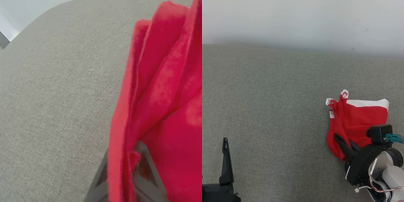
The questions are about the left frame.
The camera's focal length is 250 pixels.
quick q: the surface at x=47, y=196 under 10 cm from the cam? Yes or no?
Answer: no
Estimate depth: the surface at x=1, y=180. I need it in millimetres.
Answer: Its depth is about 261 mm.
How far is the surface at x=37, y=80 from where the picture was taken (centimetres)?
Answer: Close to 35.8 cm.
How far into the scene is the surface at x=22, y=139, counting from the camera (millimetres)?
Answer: The depth is 286 mm.
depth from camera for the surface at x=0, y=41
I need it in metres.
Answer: That's 1.194 m.
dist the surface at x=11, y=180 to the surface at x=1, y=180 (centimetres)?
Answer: That's roughly 1.8 cm.
